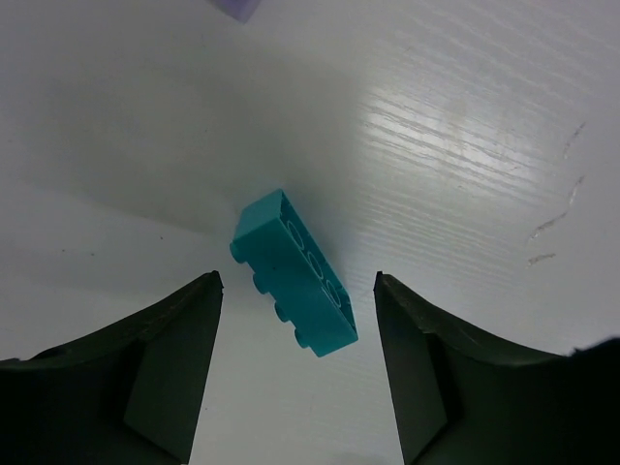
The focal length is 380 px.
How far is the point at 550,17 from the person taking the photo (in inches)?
5.36

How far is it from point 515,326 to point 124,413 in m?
0.187

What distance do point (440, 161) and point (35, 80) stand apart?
0.158 metres

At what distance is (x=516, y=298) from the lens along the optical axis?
0.614 feet

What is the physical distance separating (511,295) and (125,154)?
0.188 metres

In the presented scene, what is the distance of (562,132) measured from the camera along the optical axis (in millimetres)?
154

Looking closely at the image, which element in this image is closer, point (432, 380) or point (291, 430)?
point (432, 380)

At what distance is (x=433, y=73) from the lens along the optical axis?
0.468ft

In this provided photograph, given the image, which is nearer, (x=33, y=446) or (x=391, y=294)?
(x=33, y=446)

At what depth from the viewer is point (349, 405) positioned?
8.39 inches

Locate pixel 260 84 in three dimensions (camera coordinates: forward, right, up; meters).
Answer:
(0.142, -0.020, 0.056)

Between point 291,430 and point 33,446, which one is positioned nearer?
point 33,446

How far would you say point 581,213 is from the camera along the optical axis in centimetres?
16.9

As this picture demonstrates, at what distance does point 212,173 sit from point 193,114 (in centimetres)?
2.4

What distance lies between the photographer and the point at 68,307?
17.9 cm

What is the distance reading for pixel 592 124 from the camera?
153 millimetres

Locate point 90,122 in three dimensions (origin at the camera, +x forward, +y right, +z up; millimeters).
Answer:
(145, -86, 43)

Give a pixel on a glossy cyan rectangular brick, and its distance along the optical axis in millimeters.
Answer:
(294, 273), 141 millimeters
